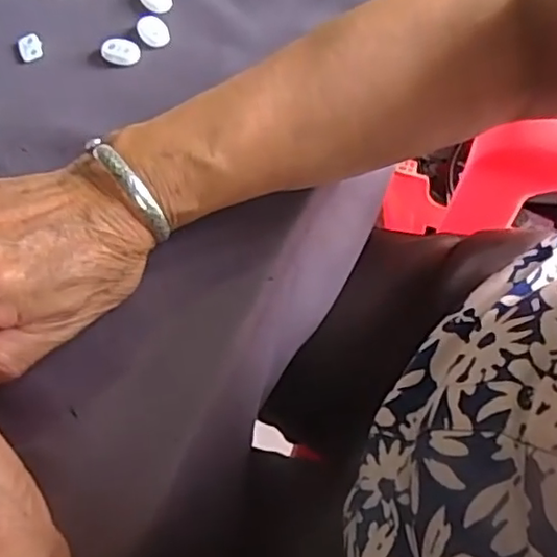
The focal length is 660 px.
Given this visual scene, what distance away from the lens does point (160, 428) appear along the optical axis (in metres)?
0.302

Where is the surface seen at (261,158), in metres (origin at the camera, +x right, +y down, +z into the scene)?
(-0.008, -0.056, 0.315)

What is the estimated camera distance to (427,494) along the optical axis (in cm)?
28.5

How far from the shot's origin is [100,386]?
0.305 meters

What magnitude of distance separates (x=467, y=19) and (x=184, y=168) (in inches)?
5.76

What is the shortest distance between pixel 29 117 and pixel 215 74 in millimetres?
109

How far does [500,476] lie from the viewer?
0.264 m

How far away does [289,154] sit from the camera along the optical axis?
12.56 inches

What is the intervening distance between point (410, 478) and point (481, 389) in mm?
54

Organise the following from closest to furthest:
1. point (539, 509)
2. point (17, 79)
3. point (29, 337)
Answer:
point (539, 509), point (29, 337), point (17, 79)

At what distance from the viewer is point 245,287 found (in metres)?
0.329

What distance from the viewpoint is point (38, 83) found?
39.8 cm

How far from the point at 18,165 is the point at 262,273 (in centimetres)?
15.4

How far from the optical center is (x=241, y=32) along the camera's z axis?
1.343 ft

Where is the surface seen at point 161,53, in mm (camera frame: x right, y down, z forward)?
(-70, -132, 403)

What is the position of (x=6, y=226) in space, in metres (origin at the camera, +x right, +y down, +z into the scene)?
(-0.114, -0.021, 0.281)

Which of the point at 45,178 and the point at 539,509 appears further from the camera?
the point at 45,178

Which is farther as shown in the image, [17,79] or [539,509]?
[17,79]

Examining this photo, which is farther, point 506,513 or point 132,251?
point 132,251

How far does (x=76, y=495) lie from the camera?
0.917 feet

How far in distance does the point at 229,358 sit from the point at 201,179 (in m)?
0.086

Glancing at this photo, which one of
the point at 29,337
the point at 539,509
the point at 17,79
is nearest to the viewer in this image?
the point at 539,509

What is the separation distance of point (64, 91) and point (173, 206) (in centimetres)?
13.6
